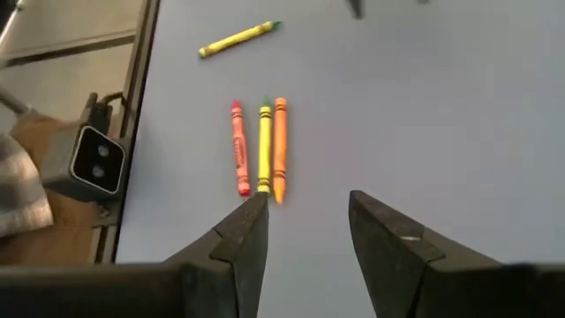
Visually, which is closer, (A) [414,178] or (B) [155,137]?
(A) [414,178]

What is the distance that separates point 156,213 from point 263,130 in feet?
0.35

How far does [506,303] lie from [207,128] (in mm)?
243

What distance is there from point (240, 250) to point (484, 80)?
0.26 metres

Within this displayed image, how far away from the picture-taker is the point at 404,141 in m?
0.22

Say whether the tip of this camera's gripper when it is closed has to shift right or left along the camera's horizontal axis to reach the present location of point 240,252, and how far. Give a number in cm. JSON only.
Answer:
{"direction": "left", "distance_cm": 2.0}

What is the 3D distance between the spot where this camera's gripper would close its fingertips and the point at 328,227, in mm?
99

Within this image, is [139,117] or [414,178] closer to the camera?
[414,178]

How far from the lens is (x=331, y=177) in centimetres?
21.8

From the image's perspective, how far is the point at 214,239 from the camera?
68mm

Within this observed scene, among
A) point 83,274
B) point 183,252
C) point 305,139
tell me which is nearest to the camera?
point 83,274

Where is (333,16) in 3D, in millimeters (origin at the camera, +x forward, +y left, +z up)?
(298, -52, 146)

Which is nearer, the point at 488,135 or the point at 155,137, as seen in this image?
the point at 488,135

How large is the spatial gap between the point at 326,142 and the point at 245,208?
15.4 centimetres

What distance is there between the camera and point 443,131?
22.0 centimetres

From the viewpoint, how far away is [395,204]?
20.1 cm

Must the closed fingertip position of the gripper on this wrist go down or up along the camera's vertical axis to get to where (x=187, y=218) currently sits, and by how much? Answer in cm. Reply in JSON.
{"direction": "down", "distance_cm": 2.9}

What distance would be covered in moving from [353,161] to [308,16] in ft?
0.57

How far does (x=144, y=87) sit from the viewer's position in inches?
11.85

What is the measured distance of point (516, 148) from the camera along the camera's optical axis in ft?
0.67

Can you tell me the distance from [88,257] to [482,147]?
0.31 metres

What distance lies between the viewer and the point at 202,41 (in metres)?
0.31

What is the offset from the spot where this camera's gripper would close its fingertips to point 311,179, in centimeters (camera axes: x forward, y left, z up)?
(11.0, -1.1, 0.2)

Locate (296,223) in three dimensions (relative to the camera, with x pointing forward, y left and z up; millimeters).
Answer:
(206, -10, -47)

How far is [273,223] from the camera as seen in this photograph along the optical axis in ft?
0.69

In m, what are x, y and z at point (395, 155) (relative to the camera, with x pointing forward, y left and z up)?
(0.217, -0.086, 0.001)

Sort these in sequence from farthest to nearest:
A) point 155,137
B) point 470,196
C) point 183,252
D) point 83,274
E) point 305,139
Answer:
point 155,137 → point 305,139 → point 470,196 → point 183,252 → point 83,274
